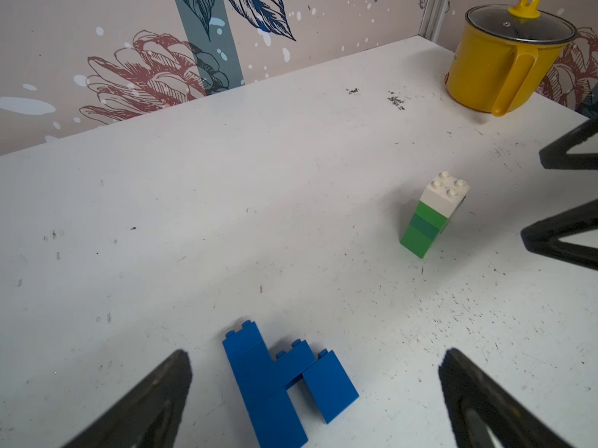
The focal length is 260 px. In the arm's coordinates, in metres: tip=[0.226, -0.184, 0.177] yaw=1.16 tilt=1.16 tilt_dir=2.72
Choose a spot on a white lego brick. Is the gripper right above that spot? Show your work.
White lego brick: pixel (443, 195)
Going straight down, the gripper lands at: (312, 407)
Error right in the image ≈ 0.125 m
Error up in the image ≈ 0.147 m
Image right, in the arm's axes = (cos(yaw), sin(yaw)) = (cos(1.16), sin(1.16)) = (0.399, 0.917)
Image up, in the arm's axes = (-sin(yaw), cos(yaw)) = (-0.917, 0.399)
Move = error right · image right + error up · image up = 0.125 · (0.399, 0.917) + 0.147 · (-0.917, 0.399) = (-0.085, 0.173) m
New position = tip + move = (0.226, -0.184) + (-0.085, 0.173) = (0.141, -0.011) m
Distance to move = √((-0.085)² + 0.173²) = 0.193 m
Lined up (within 0.02 m)? 0.193 ≥ 0.02, so no
